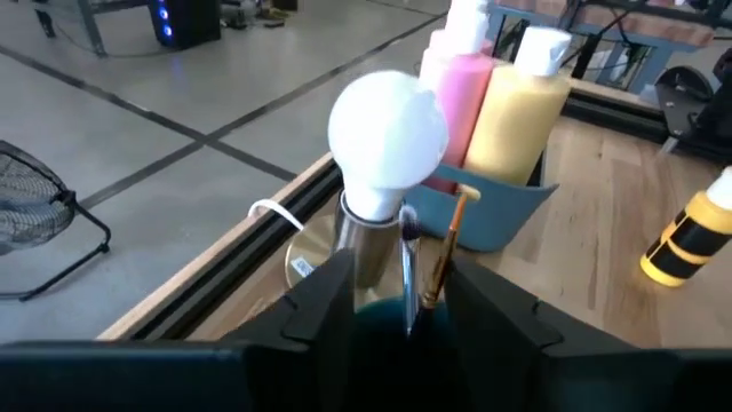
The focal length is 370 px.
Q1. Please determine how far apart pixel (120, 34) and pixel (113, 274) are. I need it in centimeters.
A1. 276.7 centimeters.

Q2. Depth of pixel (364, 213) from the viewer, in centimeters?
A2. 19.9 centimeters.

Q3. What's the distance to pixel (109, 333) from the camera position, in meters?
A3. 0.211 meters.

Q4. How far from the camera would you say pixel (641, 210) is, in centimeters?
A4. 37.6 centimeters.

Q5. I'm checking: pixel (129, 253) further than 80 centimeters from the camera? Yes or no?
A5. Yes.

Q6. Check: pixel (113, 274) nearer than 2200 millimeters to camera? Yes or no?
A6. Yes.

